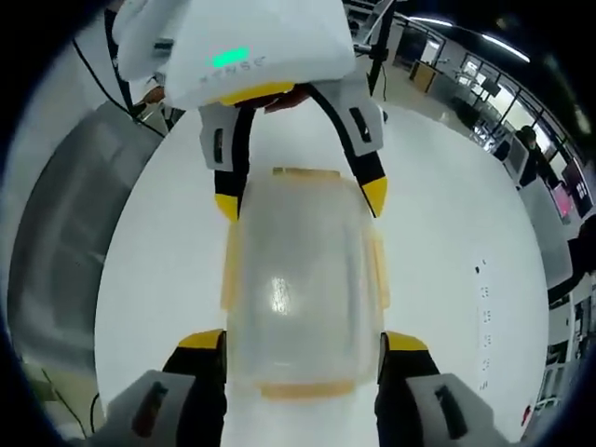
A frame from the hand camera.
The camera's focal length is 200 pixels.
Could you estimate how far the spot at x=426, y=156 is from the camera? 32.7 centimetres
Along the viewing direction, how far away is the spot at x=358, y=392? 15.1 centimetres
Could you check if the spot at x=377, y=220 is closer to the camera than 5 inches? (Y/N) N
